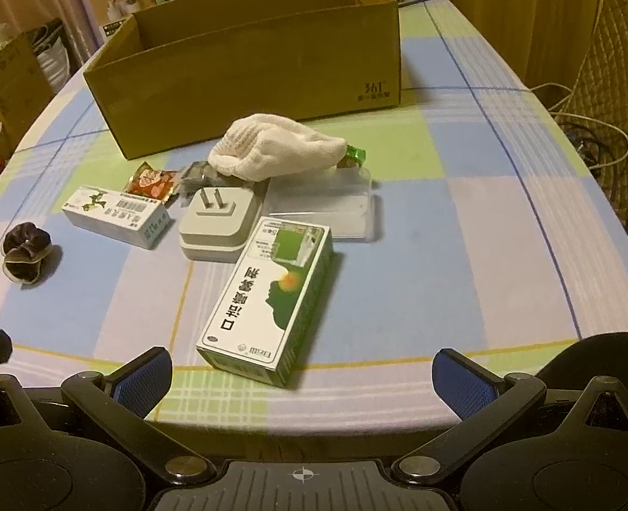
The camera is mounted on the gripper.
The spot at <182, 193> is how far from the camera (mm)? Just the number. 373
The spot at <273, 140> is how far from the camera (mm)? Just the number. 299
The spot at <309, 216> is how far from the camera (mm)? Just the number. 339
The spot at <388, 366> is how far from the camera (mm)? Just the number. 255
The spot at <579, 121> is how far from the camera (mm)? Just the number. 808
The spot at <127, 150> is how far from the camera (mm)? Just the number. 430
What's the camera's distance to the spot at <330, 277> (mm)? Just the number. 303
